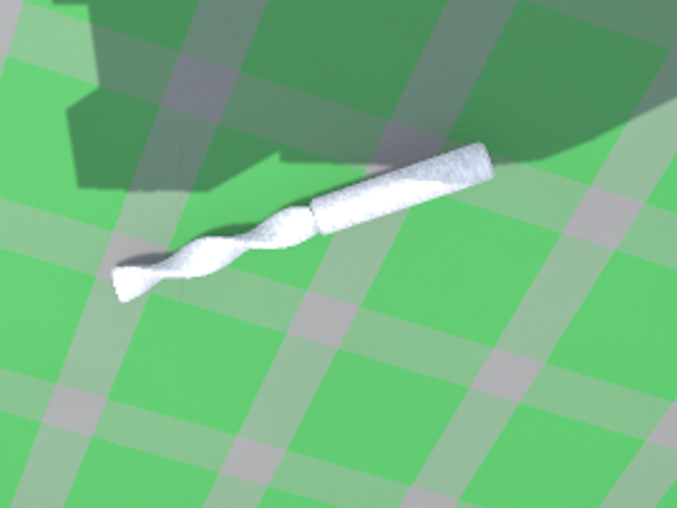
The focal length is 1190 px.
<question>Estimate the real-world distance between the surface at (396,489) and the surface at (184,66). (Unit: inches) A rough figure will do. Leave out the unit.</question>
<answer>3</answer>
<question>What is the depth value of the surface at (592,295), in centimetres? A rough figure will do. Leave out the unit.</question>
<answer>19</answer>
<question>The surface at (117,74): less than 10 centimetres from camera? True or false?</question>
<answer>false</answer>
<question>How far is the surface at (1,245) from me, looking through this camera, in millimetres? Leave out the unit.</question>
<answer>174</answer>
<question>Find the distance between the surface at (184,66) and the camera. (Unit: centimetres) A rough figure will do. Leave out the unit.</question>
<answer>16</answer>
